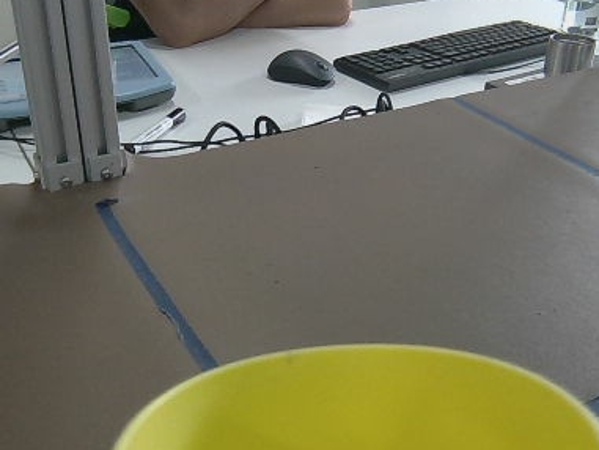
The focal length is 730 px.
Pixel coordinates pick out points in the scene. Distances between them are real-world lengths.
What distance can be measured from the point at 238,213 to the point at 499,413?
45.6cm

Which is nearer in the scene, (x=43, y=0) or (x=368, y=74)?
(x=43, y=0)

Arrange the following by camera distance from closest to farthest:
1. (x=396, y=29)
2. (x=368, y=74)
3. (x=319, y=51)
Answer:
(x=368, y=74) < (x=319, y=51) < (x=396, y=29)

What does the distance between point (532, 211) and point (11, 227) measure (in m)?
0.40

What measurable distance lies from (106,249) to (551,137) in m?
0.43

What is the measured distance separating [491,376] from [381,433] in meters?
0.03

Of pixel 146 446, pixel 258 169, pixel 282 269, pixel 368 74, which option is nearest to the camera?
pixel 146 446

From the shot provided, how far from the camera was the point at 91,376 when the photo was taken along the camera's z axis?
0.41 m

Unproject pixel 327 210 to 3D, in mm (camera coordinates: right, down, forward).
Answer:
(22, -12, 576)

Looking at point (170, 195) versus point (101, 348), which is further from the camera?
point (170, 195)

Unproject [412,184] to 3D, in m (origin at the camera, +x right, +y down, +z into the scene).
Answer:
(0.095, -0.034, 0.616)

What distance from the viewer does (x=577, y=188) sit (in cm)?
61.4

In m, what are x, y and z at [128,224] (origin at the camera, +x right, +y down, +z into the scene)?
(-0.129, -0.001, 0.551)

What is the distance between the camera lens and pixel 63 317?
454mm

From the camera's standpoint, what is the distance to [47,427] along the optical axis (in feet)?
1.23

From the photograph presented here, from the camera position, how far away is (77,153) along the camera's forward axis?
1.892 ft

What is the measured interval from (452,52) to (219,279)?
2.706 ft

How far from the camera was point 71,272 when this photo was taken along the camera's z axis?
0.49 meters

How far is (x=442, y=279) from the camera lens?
0.50m

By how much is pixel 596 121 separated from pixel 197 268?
463 mm

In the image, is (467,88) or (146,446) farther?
(467,88)

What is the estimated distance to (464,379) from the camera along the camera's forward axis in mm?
128

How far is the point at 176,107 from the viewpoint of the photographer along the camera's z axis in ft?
3.35
